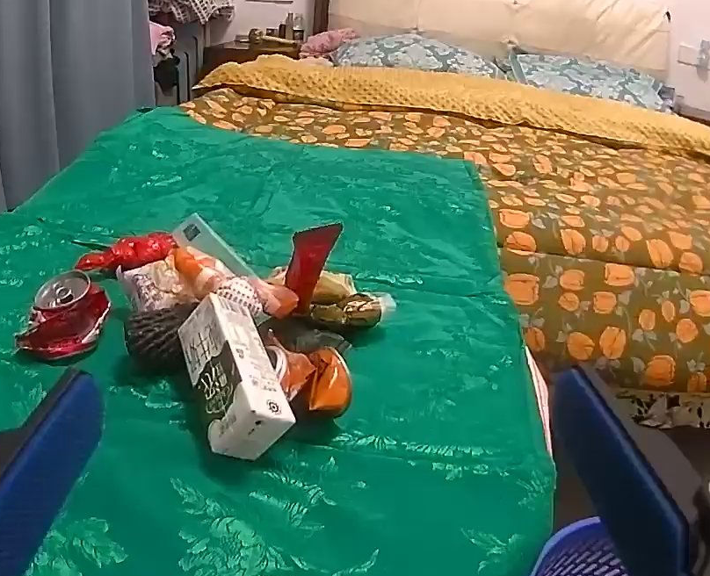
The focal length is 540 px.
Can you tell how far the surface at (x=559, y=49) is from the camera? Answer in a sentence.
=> It's 2.195 meters away.
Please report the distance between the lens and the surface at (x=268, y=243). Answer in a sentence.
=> It's about 0.646 meters away.
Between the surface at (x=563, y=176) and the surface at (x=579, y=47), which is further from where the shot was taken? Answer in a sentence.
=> The surface at (x=579, y=47) is more distant.
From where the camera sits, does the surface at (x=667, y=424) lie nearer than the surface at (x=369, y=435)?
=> No.
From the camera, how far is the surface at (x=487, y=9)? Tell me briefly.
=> Roughly 2.165 meters.
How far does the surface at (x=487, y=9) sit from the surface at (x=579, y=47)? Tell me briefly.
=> 0.476 meters
